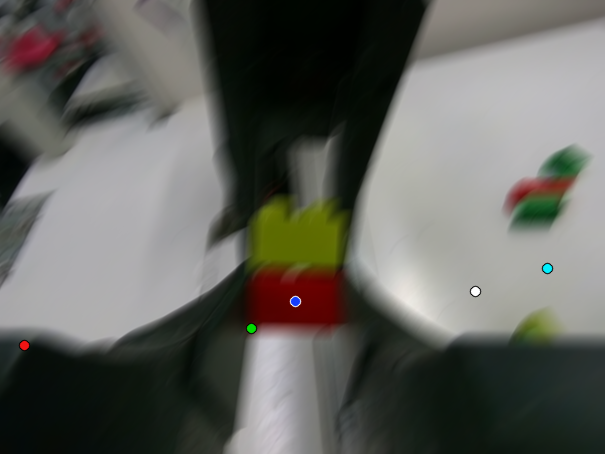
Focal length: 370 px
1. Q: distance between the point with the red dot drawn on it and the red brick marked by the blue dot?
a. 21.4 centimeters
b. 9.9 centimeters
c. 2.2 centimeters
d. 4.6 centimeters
b.
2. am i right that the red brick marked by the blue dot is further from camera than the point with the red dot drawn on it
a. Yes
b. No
a.
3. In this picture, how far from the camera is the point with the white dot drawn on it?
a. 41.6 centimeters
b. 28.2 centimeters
a.
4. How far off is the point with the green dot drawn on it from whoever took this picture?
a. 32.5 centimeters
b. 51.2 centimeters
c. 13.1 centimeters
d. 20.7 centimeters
c.
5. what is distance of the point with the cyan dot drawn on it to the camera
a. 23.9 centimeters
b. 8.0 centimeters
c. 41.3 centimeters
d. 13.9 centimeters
c.
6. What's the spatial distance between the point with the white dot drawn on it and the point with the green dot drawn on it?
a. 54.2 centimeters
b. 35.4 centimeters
b.
